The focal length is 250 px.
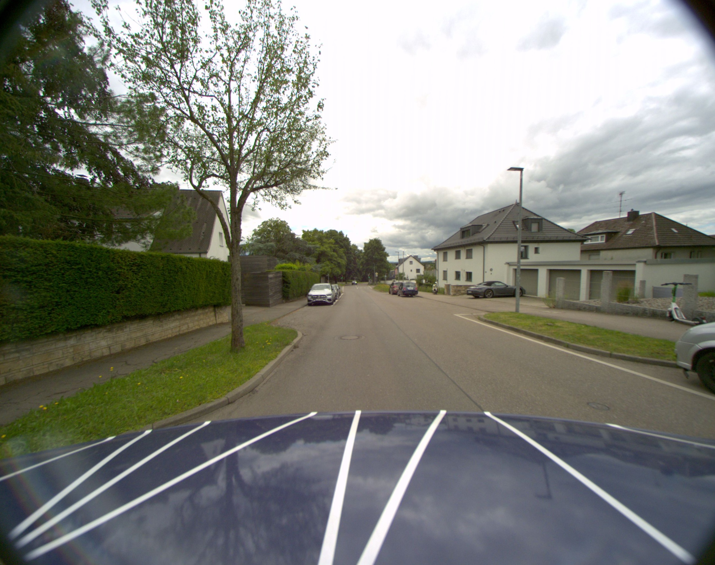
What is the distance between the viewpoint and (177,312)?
7339 mm

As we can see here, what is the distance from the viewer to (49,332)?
4322 millimetres

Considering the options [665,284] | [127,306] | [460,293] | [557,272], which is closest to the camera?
[127,306]

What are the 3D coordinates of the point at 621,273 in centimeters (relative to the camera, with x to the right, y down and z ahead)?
(1482, -66, 1420)

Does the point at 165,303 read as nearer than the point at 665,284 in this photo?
Yes

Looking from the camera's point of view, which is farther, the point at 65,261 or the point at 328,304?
the point at 328,304

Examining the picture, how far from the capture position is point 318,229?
76282mm

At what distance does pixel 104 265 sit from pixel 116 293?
64 cm

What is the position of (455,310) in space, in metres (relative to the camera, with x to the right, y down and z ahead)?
(5.73, 1.50, 14.89)

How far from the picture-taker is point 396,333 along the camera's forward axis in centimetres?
873

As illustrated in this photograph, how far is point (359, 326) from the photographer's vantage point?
10.1 m

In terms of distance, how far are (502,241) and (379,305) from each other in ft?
54.4

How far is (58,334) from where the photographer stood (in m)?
4.46

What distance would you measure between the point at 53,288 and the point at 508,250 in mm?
31039

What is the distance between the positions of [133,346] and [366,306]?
12.9m

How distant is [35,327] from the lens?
4.13 m

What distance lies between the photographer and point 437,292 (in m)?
27.3

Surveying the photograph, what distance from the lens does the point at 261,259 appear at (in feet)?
89.3

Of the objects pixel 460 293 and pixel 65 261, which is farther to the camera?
pixel 460 293

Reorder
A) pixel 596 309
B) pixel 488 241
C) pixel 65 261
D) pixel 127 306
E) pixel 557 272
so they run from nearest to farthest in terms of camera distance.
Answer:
pixel 65 261, pixel 127 306, pixel 596 309, pixel 557 272, pixel 488 241

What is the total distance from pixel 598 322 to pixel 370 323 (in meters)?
8.27

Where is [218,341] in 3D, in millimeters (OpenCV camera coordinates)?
(-4293, 1707, 7671)

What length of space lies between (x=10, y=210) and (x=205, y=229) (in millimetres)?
19760
